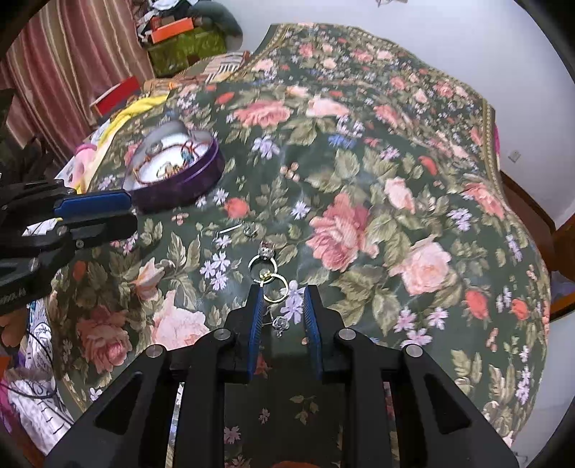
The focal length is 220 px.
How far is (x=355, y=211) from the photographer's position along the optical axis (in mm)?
160

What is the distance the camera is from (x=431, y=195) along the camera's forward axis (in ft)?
0.542

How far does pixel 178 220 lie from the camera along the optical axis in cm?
17.9

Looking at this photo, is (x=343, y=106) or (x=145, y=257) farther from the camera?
(x=343, y=106)

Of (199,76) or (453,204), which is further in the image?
(199,76)

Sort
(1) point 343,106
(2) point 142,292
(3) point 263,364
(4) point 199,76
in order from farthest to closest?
(4) point 199,76 > (1) point 343,106 > (2) point 142,292 > (3) point 263,364

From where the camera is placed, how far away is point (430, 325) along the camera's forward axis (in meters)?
0.092

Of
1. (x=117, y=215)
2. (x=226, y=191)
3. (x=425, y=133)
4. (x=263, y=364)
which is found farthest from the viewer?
(x=425, y=133)

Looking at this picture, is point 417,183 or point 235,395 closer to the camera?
point 235,395

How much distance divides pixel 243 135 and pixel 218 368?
19.9 cm

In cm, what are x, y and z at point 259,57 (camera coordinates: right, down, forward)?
(-5.4, -47.6, 44.1)

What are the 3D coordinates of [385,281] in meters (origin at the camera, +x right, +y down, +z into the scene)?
(0.066, 0.027, 0.126)

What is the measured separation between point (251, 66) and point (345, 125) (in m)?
0.413

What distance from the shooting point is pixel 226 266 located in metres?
0.160

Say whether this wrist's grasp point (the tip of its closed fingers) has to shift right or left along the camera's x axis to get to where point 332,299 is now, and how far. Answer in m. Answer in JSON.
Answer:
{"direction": "right", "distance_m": 0.034}

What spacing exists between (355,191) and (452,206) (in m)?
0.088

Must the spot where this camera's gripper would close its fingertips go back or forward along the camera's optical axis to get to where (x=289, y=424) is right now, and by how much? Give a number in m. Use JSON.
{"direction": "back", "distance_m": 0.045}

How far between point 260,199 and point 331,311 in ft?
0.383

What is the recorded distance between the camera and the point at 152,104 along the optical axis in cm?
38.5

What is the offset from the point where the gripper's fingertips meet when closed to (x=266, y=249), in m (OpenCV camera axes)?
(-0.011, -0.028, 0.037)

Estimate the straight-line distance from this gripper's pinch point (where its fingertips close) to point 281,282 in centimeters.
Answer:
2.7

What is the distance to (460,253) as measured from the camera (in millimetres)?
111

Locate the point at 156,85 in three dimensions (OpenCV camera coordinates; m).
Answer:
(-0.539, -0.665, 0.683)

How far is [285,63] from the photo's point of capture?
42.5 centimetres

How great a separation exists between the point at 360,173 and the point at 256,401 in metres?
0.184

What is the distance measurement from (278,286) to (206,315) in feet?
0.182

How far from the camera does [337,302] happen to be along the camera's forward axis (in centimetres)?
13.9
